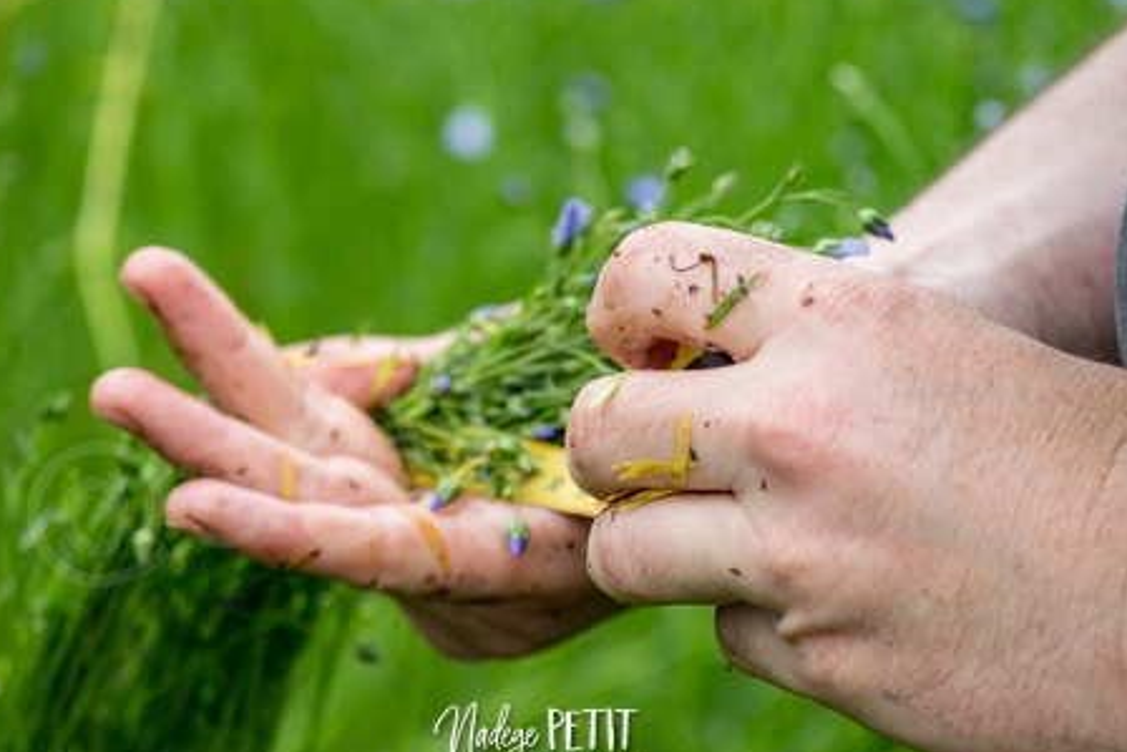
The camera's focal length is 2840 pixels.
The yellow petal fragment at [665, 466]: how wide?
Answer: 0.006 m
